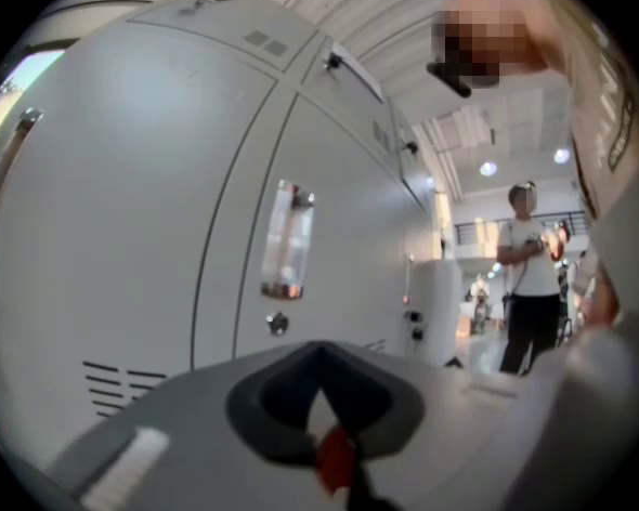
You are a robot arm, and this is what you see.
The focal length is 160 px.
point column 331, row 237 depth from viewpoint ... 0.184 metres.
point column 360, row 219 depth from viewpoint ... 0.222 metres.
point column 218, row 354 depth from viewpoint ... 0.099 metres.
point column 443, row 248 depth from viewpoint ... 4.783 metres.
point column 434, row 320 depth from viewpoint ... 0.493 metres.
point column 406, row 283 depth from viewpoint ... 0.320 metres.
